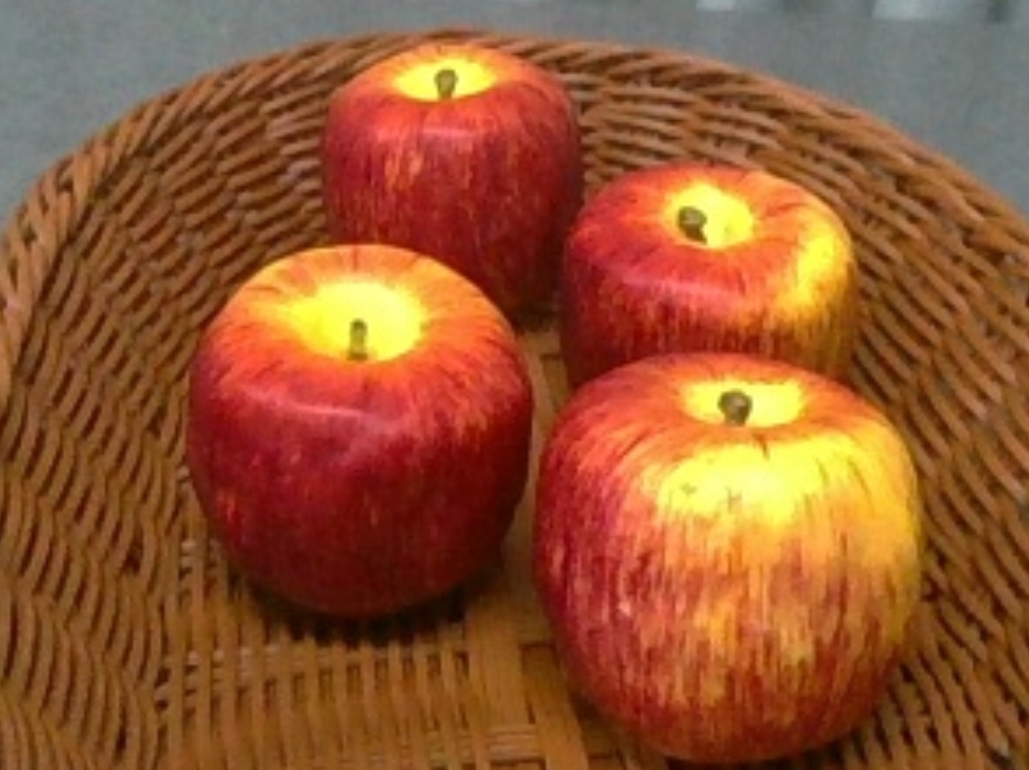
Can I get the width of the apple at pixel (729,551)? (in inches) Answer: Close to 2.6 in.
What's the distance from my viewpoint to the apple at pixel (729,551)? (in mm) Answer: The apple at pixel (729,551) sits about 223 mm away.
